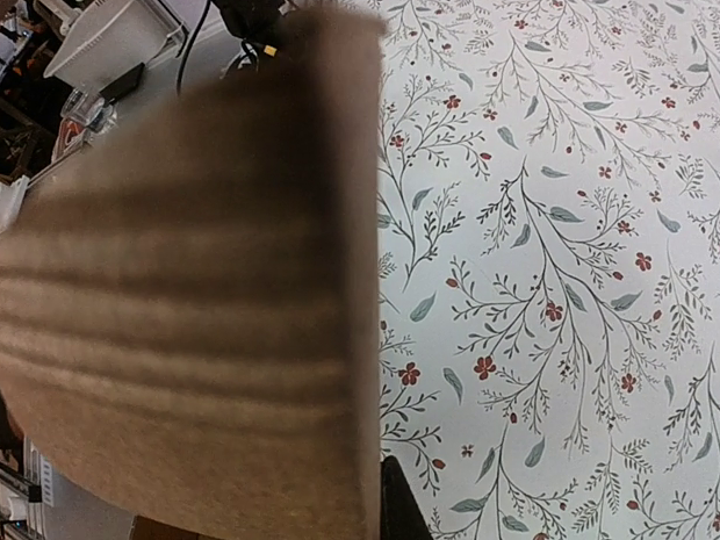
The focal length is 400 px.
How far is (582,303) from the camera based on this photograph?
292mm

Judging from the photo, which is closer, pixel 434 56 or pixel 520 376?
pixel 520 376

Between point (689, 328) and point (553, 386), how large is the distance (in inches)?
5.26

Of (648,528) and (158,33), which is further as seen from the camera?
(158,33)

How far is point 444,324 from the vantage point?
328 mm

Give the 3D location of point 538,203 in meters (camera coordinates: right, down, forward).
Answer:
(0.162, -0.060, 0.332)

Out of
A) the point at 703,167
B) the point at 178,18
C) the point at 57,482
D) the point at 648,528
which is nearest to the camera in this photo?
the point at 648,528

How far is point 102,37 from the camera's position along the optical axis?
1.927ft

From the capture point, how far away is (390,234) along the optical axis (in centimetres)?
37.2

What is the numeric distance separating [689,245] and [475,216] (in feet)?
0.679

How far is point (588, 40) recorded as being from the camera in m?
0.369

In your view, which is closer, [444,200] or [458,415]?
[458,415]

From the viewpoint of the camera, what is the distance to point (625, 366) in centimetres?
26.4

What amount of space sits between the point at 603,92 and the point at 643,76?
66 mm

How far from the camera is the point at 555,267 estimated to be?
0.309 meters

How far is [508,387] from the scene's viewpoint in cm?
29.3

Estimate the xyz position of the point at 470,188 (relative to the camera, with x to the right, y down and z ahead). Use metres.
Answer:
(0.105, -0.077, 0.360)

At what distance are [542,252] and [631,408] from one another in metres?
0.153

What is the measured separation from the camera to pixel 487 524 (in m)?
0.260

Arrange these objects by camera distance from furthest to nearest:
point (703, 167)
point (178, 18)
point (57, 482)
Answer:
1. point (178, 18)
2. point (57, 482)
3. point (703, 167)

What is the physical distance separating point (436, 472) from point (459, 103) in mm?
363

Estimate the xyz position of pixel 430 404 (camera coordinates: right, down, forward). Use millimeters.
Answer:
(57, 111, 310)

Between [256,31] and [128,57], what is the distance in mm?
442
